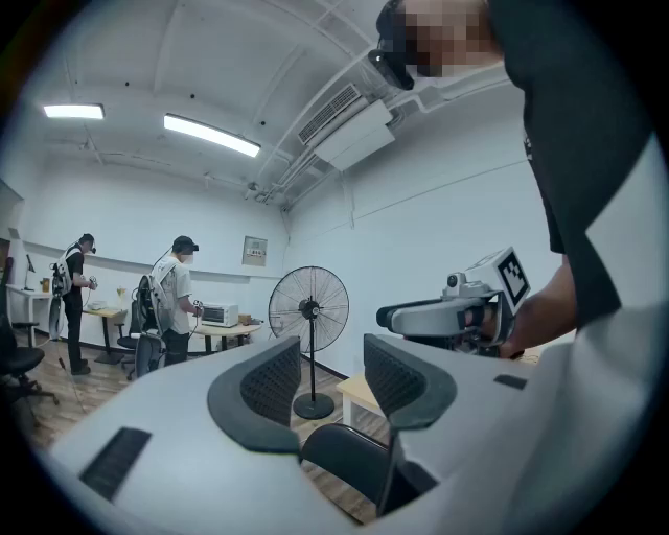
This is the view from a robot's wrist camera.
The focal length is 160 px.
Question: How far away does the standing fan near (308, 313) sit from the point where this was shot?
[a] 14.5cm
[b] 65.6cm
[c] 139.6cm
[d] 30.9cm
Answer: c

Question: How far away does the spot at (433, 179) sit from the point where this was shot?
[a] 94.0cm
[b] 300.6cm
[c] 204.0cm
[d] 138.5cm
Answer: d

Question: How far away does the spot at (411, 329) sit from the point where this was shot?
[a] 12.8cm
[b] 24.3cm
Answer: a

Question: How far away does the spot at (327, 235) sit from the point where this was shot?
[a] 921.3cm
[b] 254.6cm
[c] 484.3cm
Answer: b

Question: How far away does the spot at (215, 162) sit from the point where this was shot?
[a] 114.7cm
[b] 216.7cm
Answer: b

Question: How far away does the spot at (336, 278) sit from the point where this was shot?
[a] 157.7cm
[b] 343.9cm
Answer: a

